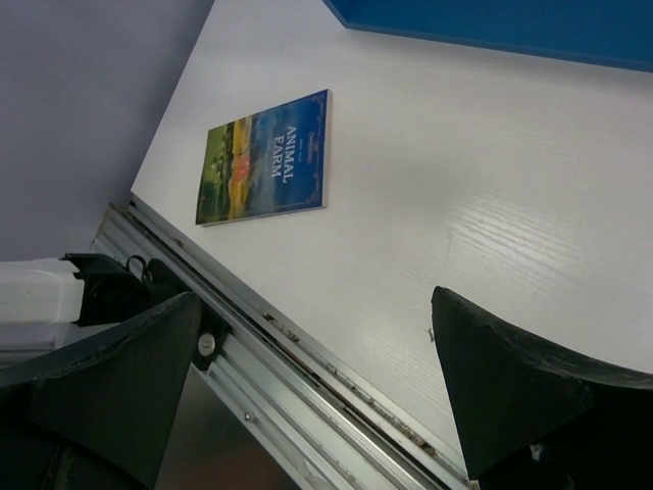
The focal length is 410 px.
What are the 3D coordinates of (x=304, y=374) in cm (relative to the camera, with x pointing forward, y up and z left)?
(41.8, -13.1, 2.5)

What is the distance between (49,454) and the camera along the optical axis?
6.9 cm

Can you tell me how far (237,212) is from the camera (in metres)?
0.502

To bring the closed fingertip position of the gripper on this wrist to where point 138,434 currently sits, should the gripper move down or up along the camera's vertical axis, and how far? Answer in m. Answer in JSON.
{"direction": "down", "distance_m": 0.028}

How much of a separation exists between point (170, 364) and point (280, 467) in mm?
344

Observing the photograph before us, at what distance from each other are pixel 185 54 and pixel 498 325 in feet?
2.388

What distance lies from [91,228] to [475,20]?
656 millimetres

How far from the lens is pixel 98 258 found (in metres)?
0.457

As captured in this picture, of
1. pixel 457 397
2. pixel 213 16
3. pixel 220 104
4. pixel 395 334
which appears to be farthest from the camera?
pixel 213 16

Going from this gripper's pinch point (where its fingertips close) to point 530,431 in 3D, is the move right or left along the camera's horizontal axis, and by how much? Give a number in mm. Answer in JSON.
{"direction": "right", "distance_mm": 44}

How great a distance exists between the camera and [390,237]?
0.390 metres

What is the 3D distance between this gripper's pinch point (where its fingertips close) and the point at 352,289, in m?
0.256

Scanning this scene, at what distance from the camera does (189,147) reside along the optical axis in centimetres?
60.0

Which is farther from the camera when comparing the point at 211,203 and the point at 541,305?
the point at 211,203

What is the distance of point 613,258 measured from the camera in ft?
0.949

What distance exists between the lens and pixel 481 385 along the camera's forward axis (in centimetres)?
10.1

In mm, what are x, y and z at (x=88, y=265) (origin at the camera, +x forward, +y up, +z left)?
(431, -19, 259)

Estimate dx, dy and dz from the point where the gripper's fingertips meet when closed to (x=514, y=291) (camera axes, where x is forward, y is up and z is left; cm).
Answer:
(17.2, -1.5, -15.4)

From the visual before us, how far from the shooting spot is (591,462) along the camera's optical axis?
0.203ft

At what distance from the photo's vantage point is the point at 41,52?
21.38 inches

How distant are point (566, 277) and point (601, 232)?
0.041 m

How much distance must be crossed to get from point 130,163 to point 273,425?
0.511 meters

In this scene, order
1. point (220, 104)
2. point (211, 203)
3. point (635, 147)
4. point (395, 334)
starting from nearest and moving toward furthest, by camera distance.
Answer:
point (635, 147) < point (395, 334) < point (211, 203) < point (220, 104)

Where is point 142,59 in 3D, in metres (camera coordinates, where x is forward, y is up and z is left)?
(0.634, 0.299, 0.296)

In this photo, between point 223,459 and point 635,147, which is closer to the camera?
point 635,147

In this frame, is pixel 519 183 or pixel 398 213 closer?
pixel 519 183

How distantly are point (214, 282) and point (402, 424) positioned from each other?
292mm
